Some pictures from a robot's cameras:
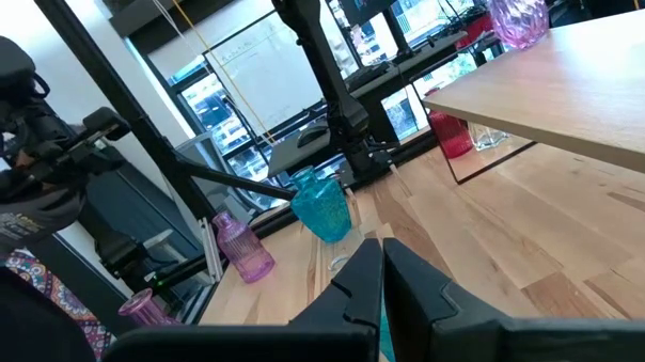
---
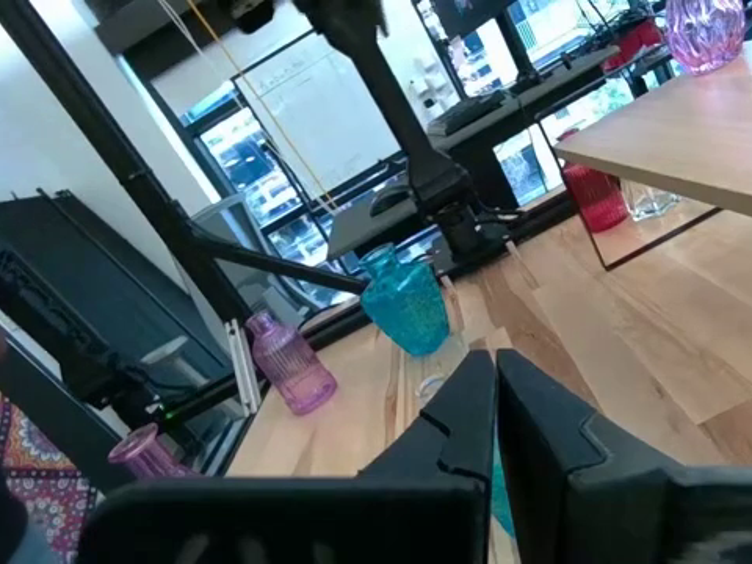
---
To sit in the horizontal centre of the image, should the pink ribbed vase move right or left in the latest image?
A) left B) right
A
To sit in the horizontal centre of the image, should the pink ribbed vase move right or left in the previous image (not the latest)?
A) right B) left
B
